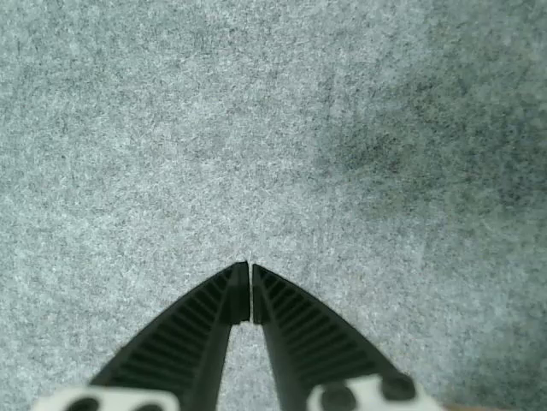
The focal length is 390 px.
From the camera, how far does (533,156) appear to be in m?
0.155

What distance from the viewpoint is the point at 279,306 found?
0.112 meters

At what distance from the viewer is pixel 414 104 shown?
15.5 centimetres

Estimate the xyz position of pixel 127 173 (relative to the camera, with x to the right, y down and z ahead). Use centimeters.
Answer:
(-6.4, -1.3, 18.1)

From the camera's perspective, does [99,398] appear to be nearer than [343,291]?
Yes

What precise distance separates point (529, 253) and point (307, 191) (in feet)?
0.320

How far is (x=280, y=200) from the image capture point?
0.563ft

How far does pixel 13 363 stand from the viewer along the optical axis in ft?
0.708

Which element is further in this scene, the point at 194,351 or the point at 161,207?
the point at 161,207

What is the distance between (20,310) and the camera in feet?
0.679

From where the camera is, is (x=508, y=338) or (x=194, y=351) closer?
(x=194, y=351)

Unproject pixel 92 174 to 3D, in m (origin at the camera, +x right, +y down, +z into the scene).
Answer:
(-0.081, -0.013, 0.183)

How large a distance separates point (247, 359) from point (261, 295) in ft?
0.287

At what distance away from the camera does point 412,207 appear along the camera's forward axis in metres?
0.165

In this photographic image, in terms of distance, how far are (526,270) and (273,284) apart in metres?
0.120

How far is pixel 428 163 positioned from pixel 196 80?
0.334 feet

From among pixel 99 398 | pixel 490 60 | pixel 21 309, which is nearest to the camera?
pixel 99 398

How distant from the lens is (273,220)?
17.5 cm

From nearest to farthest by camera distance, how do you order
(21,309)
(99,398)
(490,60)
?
1. (99,398)
2. (490,60)
3. (21,309)

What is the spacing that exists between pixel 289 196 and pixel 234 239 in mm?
33

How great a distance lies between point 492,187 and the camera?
16.0 centimetres

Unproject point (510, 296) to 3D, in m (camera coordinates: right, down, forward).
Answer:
(0.107, 0.042, 0.172)

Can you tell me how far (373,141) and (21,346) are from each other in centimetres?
21.2
